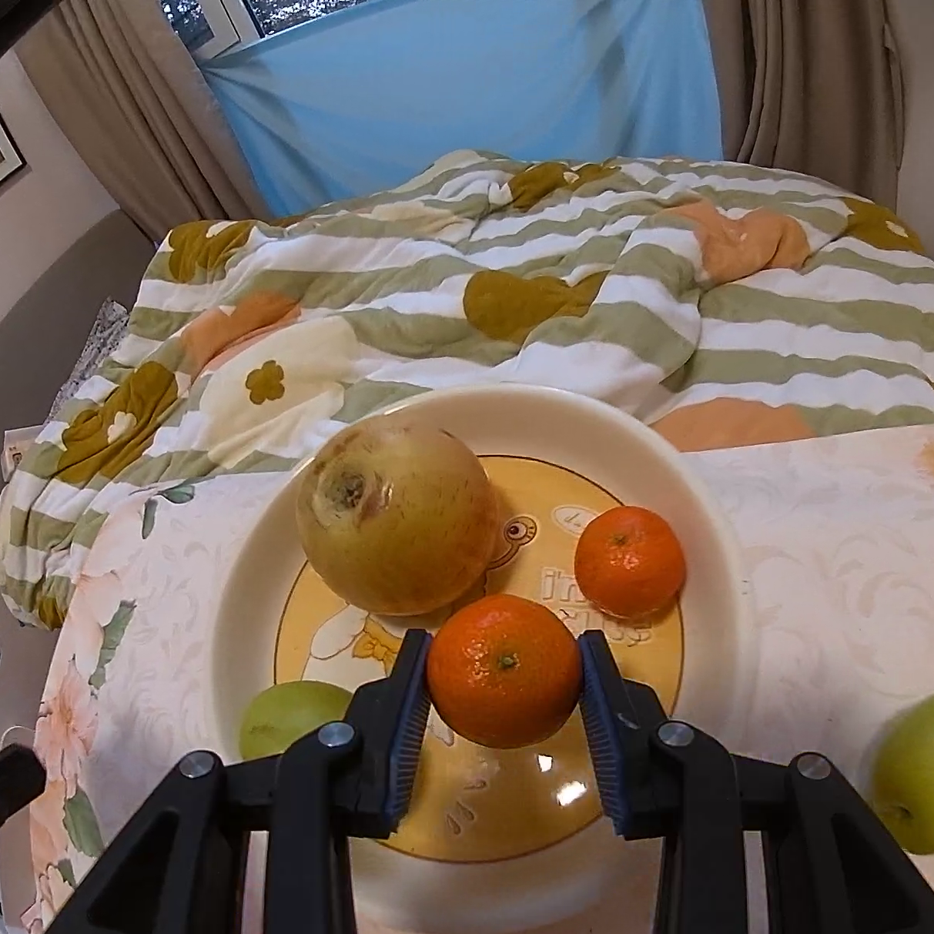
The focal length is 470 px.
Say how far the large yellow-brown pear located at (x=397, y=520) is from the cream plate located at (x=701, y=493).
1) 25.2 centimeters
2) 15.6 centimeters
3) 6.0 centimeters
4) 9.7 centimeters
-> 4
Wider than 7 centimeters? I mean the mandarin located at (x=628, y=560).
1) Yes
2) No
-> 2
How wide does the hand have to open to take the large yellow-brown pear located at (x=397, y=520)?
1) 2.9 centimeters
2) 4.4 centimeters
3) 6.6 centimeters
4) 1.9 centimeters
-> 3
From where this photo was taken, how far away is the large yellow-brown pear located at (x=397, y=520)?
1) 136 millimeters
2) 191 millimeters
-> 1
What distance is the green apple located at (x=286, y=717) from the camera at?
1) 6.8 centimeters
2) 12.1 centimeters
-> 2
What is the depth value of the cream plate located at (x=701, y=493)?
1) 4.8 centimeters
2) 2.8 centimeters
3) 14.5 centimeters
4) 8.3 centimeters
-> 3
